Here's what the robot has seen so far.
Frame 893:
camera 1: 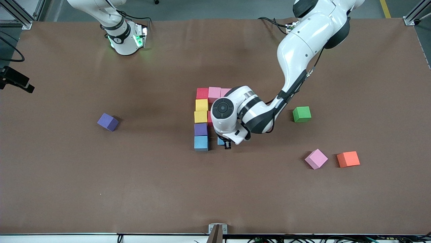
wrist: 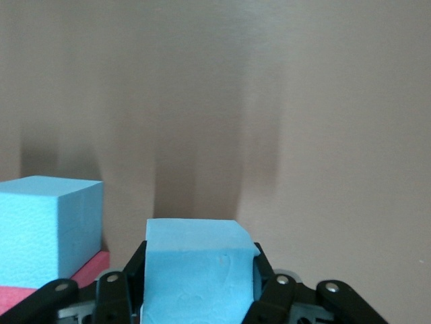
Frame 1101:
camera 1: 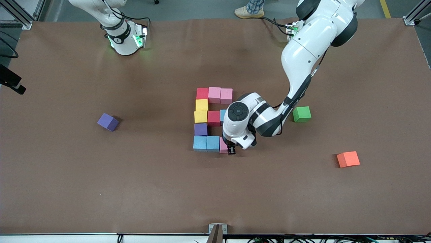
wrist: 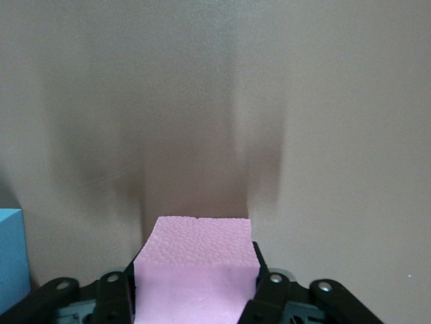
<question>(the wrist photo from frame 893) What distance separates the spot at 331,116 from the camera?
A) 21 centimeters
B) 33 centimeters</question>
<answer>A</answer>
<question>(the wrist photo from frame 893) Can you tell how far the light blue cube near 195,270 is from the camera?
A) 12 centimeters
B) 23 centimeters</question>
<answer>A</answer>
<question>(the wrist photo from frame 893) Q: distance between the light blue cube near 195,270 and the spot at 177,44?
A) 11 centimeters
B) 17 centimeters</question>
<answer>B</answer>
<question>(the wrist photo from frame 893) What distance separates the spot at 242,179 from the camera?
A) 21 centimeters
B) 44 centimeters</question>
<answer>A</answer>
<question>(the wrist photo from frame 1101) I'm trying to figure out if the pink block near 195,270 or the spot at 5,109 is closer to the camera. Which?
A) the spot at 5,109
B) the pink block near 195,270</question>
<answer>B</answer>
